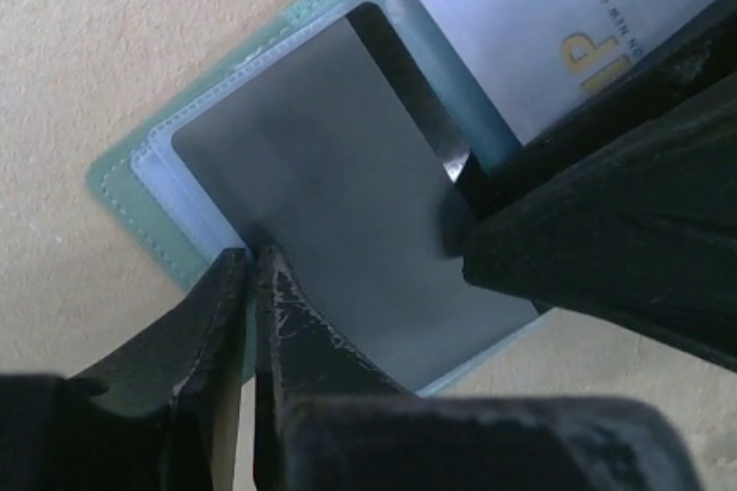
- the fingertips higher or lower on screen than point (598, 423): Higher.
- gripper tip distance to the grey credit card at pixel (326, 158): 29 mm.
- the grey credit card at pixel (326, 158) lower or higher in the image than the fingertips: Higher.
